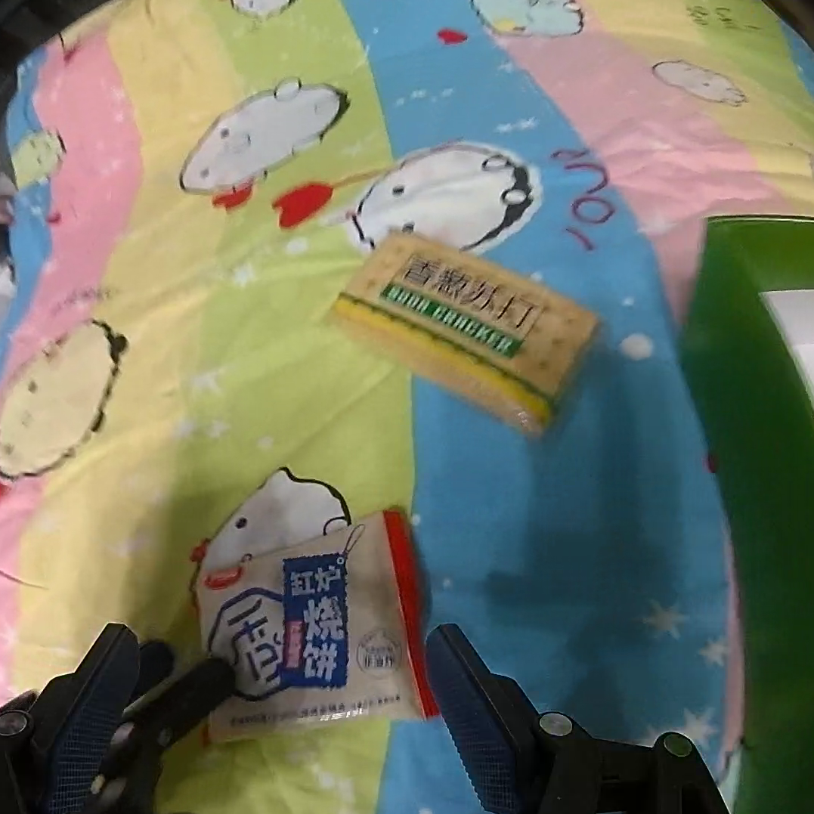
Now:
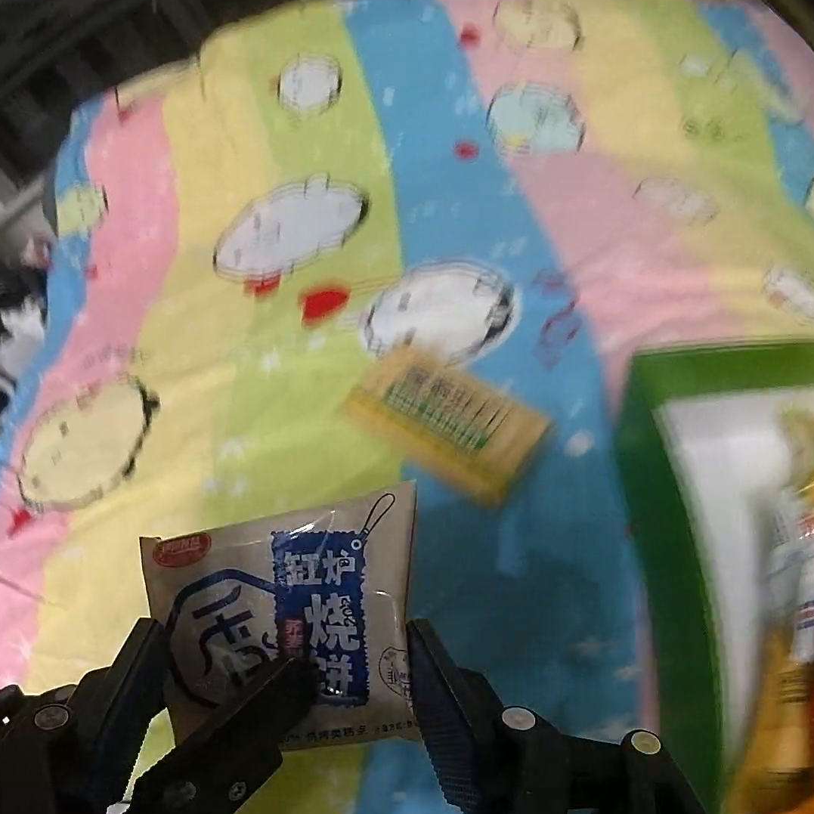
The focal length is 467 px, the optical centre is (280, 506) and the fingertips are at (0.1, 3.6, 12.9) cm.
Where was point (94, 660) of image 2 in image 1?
[73, 649]
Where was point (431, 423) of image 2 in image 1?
[446, 324]
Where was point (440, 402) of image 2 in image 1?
[455, 297]
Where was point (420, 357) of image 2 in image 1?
[424, 245]
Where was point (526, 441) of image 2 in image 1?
[571, 344]
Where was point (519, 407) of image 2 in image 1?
[557, 300]
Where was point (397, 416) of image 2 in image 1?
[400, 317]
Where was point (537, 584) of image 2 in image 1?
[599, 534]
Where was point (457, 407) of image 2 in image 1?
[478, 302]
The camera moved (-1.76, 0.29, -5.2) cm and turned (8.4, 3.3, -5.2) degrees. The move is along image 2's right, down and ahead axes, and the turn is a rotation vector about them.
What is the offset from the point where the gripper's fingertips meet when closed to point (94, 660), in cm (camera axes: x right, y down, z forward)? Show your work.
Match in image 1: (73, 649)
Lens distortion: noticeable, but triangulation still works here
Without the rotation = (73, 649) rotated by (-8.4, -3.3, 5.2) degrees = (10, 711)
Shift in x = 10 - 94 = -84 px
Pixels from centre = 10 - 280 = -270 px
Depth = (focal length × move right - pixels from centre × move ahead) / shift = (467 × (-1.76) - (-270) × (-5.2)) / (-84) = (-821.92 - 1404) / (-84) = -2225.92 / (-84) = 26.5 cm
Right of the camera ≈ -11.7 cm
Down from the camera ≈ 9.6 cm
From the fingertips = (right, down, depth) - fingertips = (-11.7, 9.6, 26.5) - (0.1, 3.6, 12.9) = (-11.8, 6.0, 13.6) cm
Is that point where the fingertips would close? no
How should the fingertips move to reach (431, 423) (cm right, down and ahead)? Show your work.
Match in image 1: (446, 324)
Lens distortion: too large to triangulate
Depth by eye ≈ 22.2 cm
Right of the camera ≈ 7.5 cm
Down from the camera ≈ -4.1 cm
From the fingertips = (right, down, depth) - fingertips = (7.5, -4.1, 22.2) - (0.1, 3.6, 12.9) = (7.4, -7.7, 9.3) cm
Is that point where the fingertips would close? no
